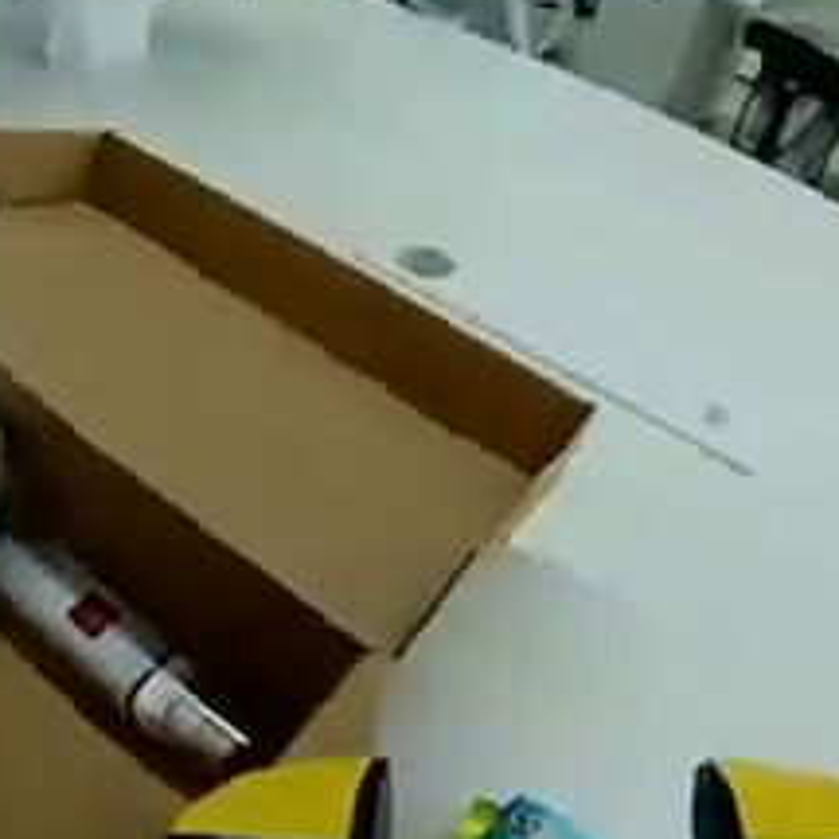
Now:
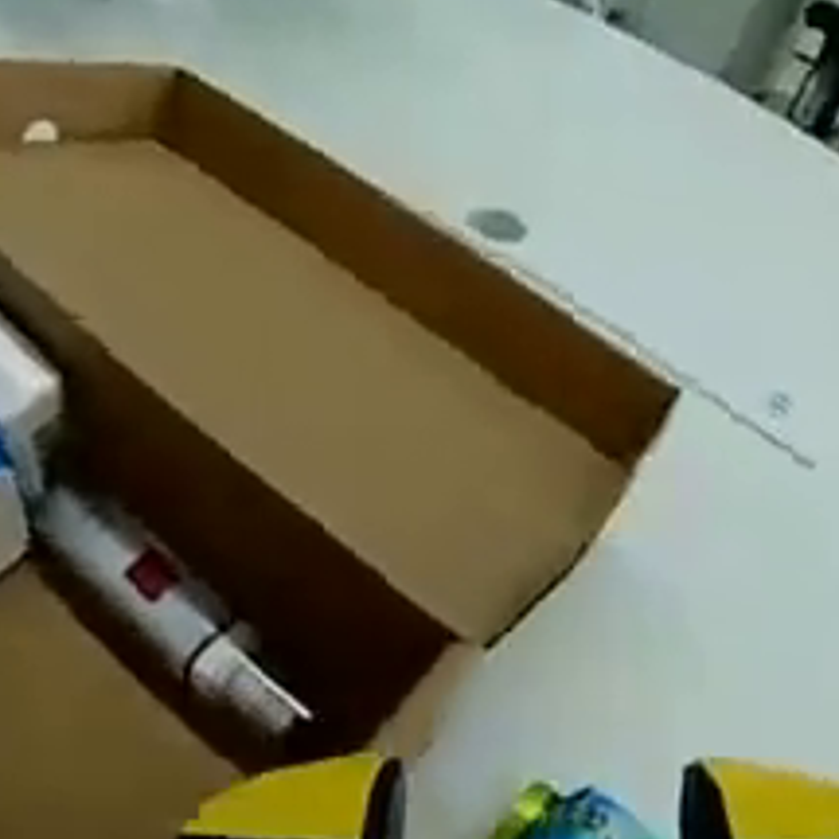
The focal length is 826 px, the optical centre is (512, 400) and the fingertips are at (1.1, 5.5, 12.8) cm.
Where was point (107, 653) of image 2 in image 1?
[55, 690]
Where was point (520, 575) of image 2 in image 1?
[421, 585]
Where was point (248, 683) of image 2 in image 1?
[187, 712]
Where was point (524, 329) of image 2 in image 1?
[437, 357]
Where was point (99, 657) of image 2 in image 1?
[48, 694]
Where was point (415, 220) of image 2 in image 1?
[333, 261]
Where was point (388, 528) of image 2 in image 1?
[309, 555]
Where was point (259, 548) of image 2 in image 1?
[193, 584]
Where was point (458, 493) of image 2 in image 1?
[381, 519]
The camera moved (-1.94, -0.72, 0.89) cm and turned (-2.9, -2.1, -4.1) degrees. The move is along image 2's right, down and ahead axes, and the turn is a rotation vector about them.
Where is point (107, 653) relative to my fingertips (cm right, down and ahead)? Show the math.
Match in image 1: (55, 690)
Lens distortion: too large to triangulate
Depth by eye ≈ 24.5 cm
Right of the camera ≈ -13.7 cm
Down from the camera ≈ 8.5 cm
From the fingertips = (right, down, depth) − fingertips = (-13.7, 8.5, 24.5) − (1.1, 5.5, 12.8) = (-14.8, 3.0, 11.7) cm
Would closing now pinch that exact spot? no
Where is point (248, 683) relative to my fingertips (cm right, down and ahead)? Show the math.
Match in image 1: (187, 712)
Lens distortion: too large to triangulate
Depth by eye ≈ 23.3 cm
Right of the camera ≈ -8.1 cm
Down from the camera ≈ 8.7 cm
From the fingertips = (right, down, depth) − fingertips = (-8.1, 8.7, 23.3) − (1.1, 5.5, 12.8) = (-9.2, 3.2, 10.5) cm
Would closing now pinch that exact spot? no
